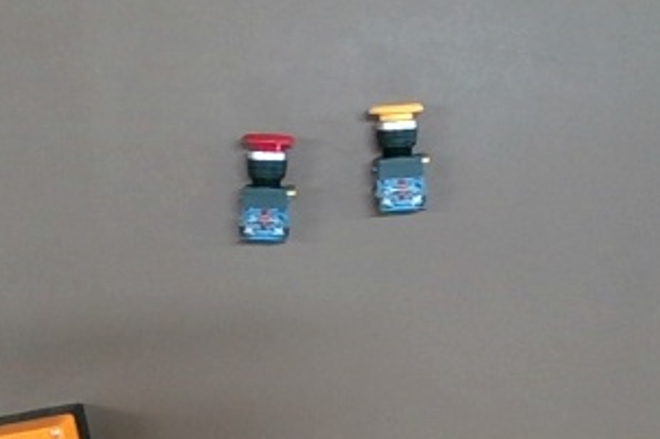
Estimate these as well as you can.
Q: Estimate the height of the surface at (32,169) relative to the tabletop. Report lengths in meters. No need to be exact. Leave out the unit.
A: 0.00
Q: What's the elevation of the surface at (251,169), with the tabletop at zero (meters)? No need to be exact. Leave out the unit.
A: 0.02
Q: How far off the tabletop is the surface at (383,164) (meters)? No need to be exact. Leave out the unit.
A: 0.03
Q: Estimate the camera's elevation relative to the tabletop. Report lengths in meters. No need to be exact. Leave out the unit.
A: 0.64
